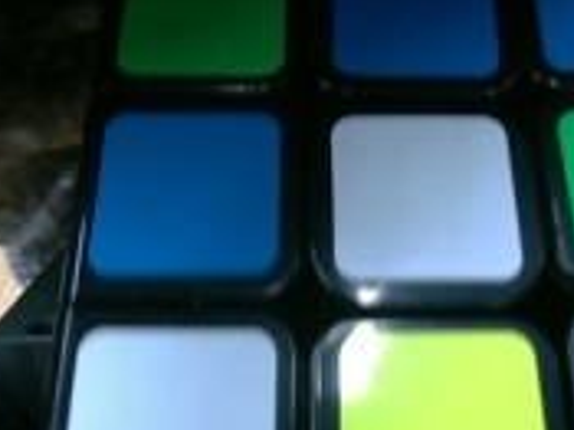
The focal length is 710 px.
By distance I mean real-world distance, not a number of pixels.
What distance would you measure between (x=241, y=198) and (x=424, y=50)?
0.027m

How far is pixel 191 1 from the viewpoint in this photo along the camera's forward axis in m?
0.087

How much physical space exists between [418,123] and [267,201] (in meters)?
0.019

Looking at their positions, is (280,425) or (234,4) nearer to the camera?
(280,425)

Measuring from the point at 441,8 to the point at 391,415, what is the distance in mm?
47

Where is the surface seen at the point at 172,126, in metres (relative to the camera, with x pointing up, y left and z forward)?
(0.010, 0.012, 0.080)

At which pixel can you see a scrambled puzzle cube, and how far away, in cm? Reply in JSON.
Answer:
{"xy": [421, 251], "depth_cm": 7.2}

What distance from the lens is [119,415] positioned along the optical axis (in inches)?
2.65

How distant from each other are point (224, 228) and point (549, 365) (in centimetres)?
3.5

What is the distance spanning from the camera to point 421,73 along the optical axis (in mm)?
81

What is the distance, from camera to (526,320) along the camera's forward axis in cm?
7.1

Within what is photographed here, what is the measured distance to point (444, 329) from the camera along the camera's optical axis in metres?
0.068

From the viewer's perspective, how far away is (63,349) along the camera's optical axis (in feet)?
0.233

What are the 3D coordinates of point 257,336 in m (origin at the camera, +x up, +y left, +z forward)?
(-0.012, 0.003, 0.070)

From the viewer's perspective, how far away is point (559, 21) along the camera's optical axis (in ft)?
0.271

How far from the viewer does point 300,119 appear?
0.080 meters
